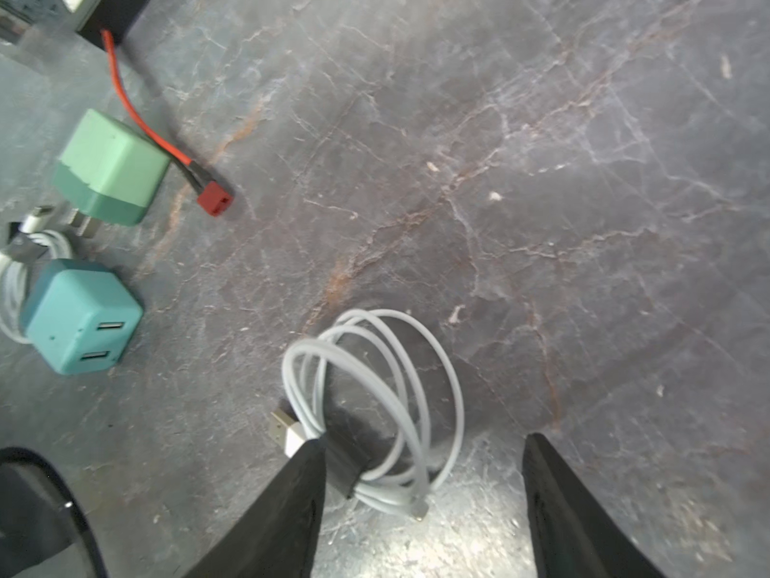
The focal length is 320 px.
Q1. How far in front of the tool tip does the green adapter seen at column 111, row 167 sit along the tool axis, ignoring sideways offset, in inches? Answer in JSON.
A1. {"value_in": 4.2}

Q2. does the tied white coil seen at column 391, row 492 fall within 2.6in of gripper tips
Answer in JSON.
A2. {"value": true}

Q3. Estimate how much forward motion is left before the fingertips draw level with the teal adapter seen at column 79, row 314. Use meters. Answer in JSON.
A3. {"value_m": 0.072}

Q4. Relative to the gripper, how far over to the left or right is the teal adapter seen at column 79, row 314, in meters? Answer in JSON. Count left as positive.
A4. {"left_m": 0.170}

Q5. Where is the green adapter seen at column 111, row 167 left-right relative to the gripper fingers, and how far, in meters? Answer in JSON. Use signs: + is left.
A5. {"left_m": 0.160}

